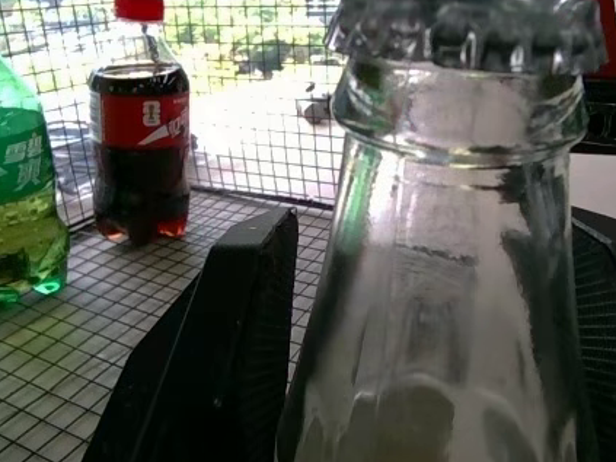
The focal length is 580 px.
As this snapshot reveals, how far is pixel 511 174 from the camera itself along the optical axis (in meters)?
0.07

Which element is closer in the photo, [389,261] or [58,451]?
[389,261]

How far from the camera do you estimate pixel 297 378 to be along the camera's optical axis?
0.258 feet

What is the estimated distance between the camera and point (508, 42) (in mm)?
61

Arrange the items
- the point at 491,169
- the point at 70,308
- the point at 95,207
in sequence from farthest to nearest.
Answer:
the point at 95,207 → the point at 70,308 → the point at 491,169

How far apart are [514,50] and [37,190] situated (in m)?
0.31

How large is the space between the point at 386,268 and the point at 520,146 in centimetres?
2.3

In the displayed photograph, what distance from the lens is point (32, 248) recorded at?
338mm

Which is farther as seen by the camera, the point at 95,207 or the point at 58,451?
the point at 95,207

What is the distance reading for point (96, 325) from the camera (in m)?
0.33

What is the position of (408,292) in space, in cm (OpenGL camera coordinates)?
(1.3, -0.8, -7.3)

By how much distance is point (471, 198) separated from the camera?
0.07 meters

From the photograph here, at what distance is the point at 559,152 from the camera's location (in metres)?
0.07

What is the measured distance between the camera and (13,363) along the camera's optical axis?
0.30 metres

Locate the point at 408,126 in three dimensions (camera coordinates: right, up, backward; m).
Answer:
(0.012, 0.013, -0.069)

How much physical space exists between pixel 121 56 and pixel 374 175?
330 mm

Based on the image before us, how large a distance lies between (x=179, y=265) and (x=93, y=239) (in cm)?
7.7

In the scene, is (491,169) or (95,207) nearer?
(491,169)

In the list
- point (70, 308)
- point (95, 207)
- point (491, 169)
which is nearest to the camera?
point (491, 169)

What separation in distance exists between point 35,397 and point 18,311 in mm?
79

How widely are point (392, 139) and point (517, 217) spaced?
0.060ft

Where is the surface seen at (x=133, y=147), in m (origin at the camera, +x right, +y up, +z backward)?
(-0.110, 0.054, -0.377)

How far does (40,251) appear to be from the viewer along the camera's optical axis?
341 mm
